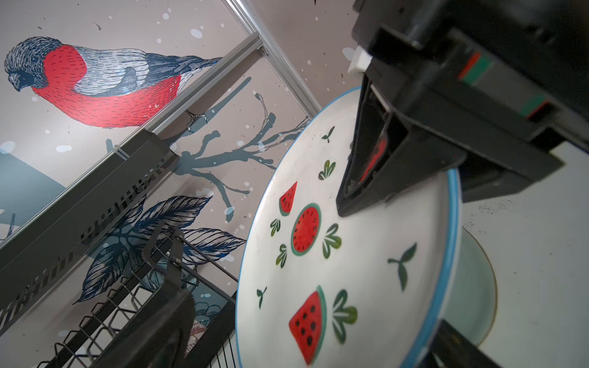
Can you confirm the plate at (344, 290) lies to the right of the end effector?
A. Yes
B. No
A. Yes
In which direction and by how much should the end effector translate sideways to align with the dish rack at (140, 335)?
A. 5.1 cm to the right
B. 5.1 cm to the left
B. 5.1 cm to the left
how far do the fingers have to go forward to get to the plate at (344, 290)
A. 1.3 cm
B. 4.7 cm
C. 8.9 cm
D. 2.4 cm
A. 1.3 cm
